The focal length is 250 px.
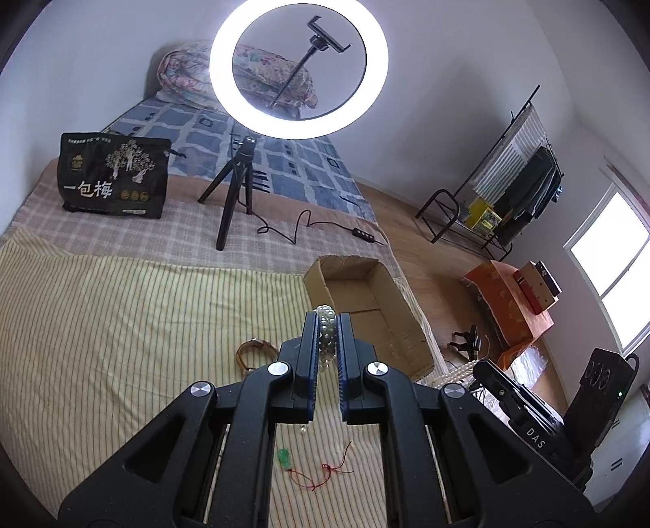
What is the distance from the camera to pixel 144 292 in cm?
29.0

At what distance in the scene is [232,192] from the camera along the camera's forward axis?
403mm

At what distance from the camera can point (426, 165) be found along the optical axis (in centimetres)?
193.6

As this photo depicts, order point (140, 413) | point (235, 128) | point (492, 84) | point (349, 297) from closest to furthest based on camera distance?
point (140, 413) < point (349, 297) < point (235, 128) < point (492, 84)

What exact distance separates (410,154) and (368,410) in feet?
6.86

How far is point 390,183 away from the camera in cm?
203.0

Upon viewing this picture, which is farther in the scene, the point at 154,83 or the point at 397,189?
the point at 397,189

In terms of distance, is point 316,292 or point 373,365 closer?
point 373,365

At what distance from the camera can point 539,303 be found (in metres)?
1.34

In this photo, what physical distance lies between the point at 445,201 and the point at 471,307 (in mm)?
991

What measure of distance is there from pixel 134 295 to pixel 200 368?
143mm

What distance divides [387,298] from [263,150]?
67.1 cm

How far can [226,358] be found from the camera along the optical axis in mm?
301

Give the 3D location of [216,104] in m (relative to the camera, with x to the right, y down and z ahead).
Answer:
(-0.472, -0.655, 0.856)

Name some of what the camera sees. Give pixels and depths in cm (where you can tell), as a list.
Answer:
- open cardboard box (321, 280): 40.8 cm
- yellow striped bedspread (122, 325): 24.2 cm
- pearls (327, 329): 11.1 cm
- brown bracelet (252, 353)

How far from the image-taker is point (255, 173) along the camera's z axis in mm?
689

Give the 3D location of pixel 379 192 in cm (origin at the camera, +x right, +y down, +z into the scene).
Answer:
(45.4, -54.6, 204.7)

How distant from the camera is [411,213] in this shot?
6.837 feet
